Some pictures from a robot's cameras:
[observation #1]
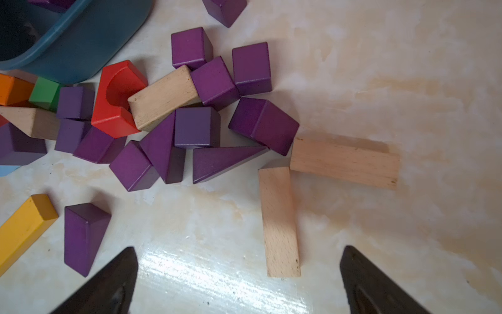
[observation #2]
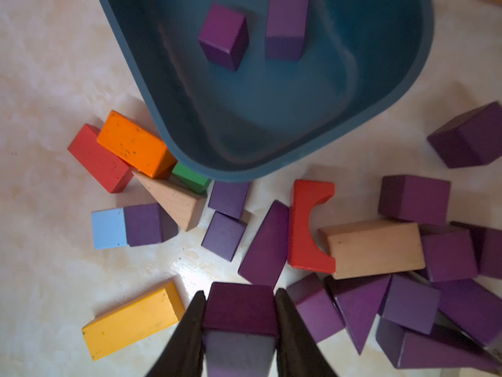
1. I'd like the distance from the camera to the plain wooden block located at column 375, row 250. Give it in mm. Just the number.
152
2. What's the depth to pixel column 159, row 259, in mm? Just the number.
192
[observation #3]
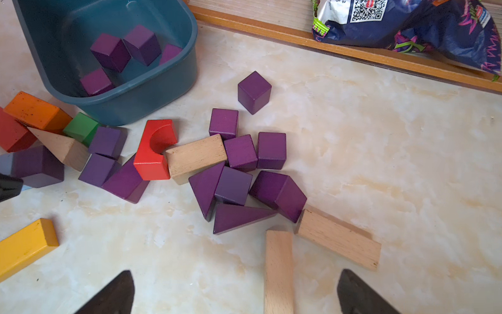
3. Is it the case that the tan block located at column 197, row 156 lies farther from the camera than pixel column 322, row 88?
no
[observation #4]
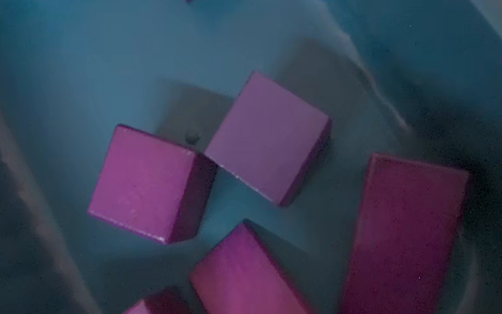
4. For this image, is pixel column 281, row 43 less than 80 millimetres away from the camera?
no
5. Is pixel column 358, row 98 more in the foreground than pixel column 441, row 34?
no
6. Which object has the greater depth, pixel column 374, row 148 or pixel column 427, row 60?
pixel column 374, row 148
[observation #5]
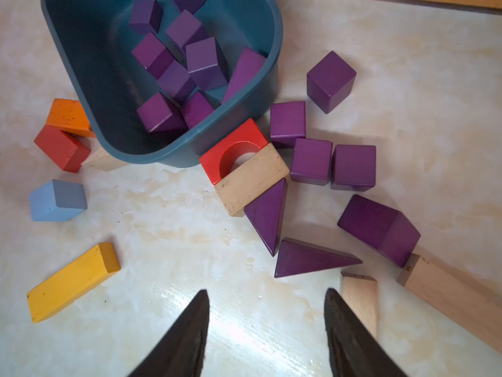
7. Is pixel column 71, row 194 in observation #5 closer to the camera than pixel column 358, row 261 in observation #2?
no
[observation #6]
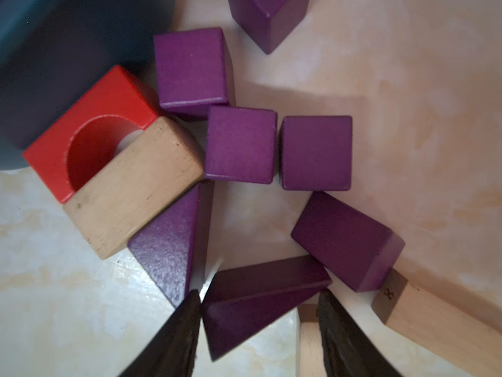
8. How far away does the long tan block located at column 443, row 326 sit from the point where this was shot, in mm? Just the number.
103
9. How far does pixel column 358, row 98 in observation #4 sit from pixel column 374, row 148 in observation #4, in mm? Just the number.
18
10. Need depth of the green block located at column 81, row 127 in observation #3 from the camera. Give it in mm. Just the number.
231
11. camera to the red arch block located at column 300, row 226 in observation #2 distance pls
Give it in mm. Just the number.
150
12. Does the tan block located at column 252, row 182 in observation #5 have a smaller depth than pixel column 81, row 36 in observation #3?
yes
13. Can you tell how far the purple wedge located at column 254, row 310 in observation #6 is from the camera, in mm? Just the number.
94
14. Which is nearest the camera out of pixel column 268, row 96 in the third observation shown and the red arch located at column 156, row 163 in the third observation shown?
red arch located at column 156, row 163 in the third observation shown
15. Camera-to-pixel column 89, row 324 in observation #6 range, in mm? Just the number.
129
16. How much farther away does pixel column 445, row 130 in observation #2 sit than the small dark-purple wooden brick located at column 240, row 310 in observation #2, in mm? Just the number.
77
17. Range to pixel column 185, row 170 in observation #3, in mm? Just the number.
206
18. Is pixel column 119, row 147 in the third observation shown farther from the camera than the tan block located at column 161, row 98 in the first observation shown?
yes
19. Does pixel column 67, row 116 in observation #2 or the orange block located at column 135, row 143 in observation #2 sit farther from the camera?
pixel column 67, row 116 in observation #2
